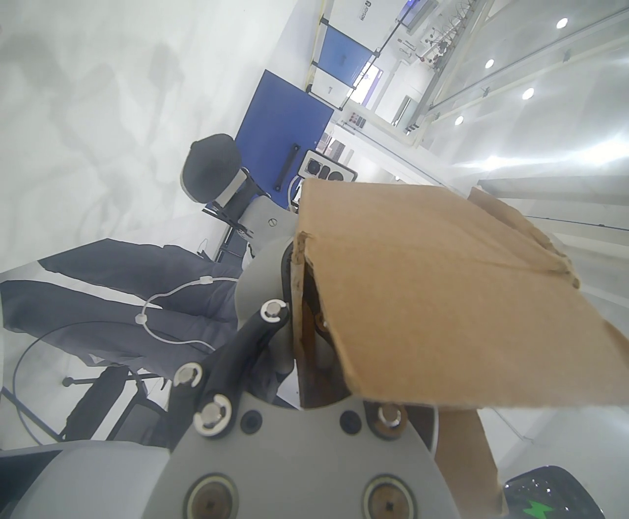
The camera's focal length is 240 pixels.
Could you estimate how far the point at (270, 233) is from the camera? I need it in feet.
0.8
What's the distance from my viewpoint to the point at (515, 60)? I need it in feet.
11.9
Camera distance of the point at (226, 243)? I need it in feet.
13.9
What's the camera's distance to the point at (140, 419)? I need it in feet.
4.8
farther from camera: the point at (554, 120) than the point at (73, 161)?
yes
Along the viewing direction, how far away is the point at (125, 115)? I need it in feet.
0.7
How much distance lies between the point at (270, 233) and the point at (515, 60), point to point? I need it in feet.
19.8
